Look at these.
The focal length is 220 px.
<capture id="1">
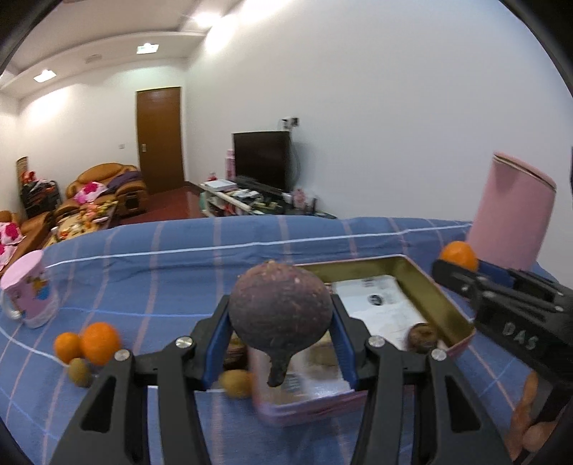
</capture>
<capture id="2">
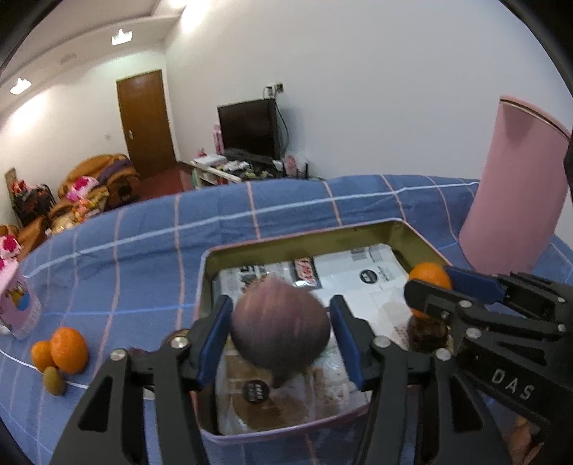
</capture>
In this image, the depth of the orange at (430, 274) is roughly 12 cm.
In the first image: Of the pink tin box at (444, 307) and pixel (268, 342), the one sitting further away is the pink tin box at (444, 307).
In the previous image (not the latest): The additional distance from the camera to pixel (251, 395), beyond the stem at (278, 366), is 5 cm.
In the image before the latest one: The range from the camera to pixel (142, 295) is 24 cm.
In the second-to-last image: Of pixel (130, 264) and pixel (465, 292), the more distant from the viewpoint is pixel (130, 264).
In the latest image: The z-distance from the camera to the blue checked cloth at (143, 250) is 22 cm.
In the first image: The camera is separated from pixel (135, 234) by 27 cm.
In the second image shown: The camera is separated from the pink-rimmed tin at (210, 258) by 18 cm.
